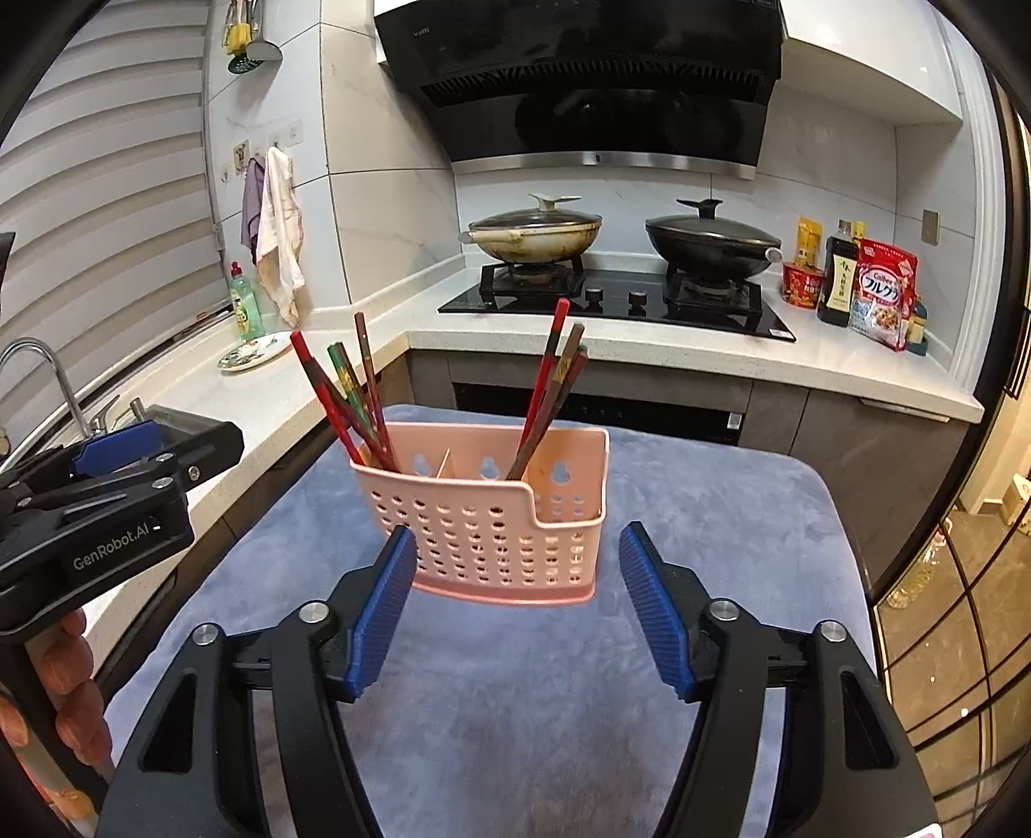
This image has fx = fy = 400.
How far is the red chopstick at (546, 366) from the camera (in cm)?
28.4
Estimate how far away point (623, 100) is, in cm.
71.0
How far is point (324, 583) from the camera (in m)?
0.349
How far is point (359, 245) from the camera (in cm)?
77.4
